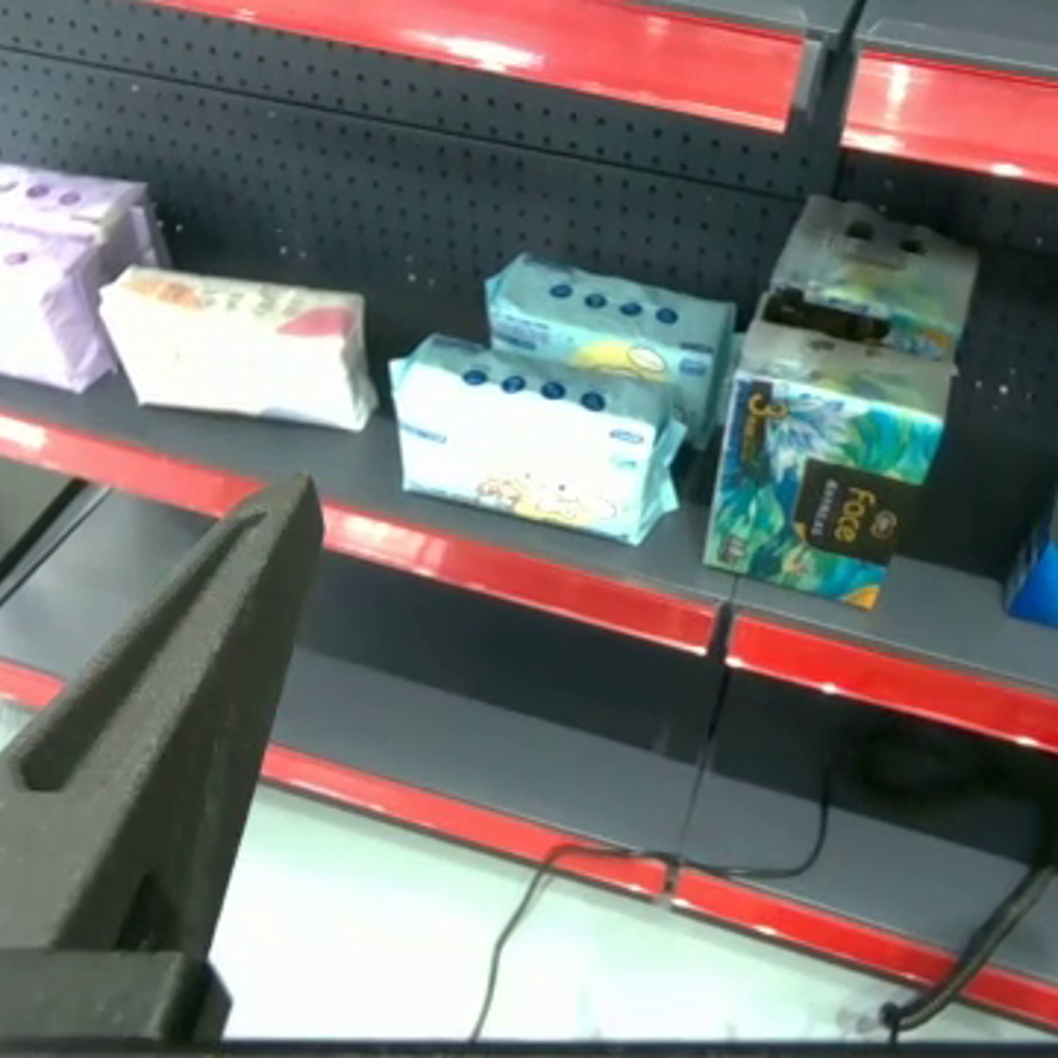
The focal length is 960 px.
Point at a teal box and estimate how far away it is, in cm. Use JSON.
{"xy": [836, 409], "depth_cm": 59.2}
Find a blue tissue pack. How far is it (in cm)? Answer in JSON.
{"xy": [542, 442], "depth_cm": 69.8}
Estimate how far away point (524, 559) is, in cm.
73.0
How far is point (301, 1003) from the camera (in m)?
0.985
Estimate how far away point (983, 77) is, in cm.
40.3
